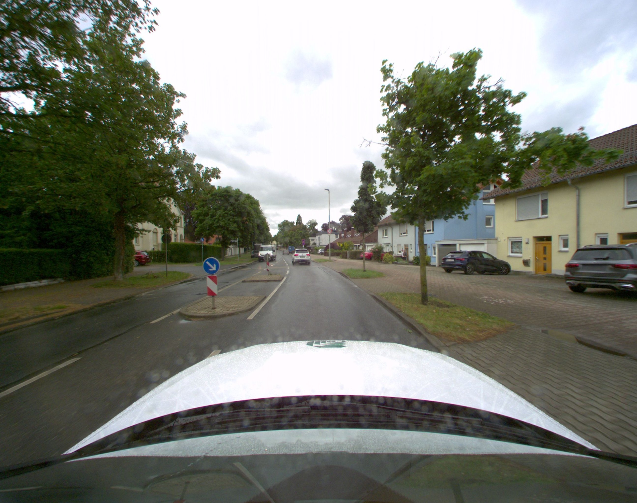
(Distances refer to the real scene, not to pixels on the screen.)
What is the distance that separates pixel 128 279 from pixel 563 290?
18.8m

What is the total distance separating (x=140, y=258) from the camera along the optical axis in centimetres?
2345

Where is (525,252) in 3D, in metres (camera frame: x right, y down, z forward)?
(13.29, 0.17, 15.68)

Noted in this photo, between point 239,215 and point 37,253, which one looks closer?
point 37,253

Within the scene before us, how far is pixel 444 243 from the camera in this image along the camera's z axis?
21.9m

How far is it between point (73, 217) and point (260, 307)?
14.2 m

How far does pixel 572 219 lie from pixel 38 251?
2700 centimetres

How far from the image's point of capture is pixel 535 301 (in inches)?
278

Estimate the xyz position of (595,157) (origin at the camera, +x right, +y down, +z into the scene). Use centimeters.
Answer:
(563, -189, 493)

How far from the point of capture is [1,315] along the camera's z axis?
5879 millimetres

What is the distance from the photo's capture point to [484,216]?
77.6ft

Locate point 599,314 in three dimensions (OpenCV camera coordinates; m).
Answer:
(6.58, 1.51, 5.68)

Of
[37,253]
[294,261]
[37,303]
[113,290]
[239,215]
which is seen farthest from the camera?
[239,215]

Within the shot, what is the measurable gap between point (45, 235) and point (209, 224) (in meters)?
17.7

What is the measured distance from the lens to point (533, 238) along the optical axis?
1519 centimetres

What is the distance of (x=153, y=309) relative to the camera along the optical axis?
21.8ft

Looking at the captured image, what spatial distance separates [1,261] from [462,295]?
17677 mm

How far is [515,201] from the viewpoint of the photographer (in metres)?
16.2

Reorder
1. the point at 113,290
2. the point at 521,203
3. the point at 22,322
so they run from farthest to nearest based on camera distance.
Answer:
the point at 521,203, the point at 113,290, the point at 22,322

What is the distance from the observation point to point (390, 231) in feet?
110

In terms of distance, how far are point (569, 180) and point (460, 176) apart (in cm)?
1224

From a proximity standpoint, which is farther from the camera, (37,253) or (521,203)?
(521,203)
